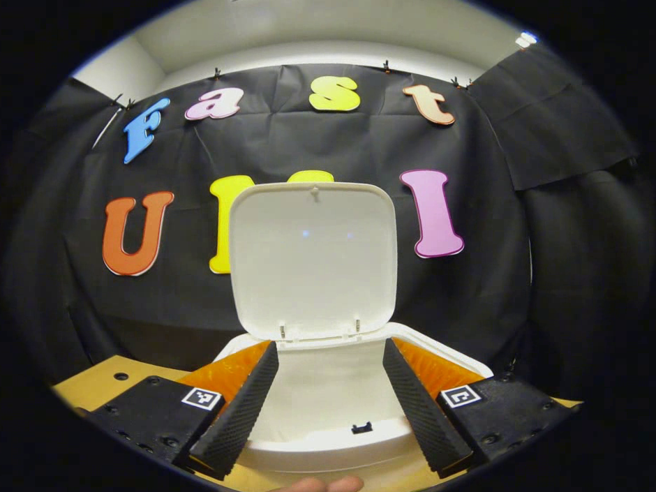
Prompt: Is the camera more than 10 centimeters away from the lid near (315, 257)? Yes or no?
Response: yes

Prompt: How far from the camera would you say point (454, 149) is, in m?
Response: Its depth is about 0.619 meters.

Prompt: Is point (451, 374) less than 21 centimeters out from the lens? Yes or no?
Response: yes

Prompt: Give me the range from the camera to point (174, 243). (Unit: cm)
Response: Roughly 47.2 centimeters.

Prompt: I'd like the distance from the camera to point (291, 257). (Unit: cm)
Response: Looks like 23.0 centimeters.

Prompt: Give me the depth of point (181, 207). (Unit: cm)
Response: It's roughly 49.1 centimeters from the lens.

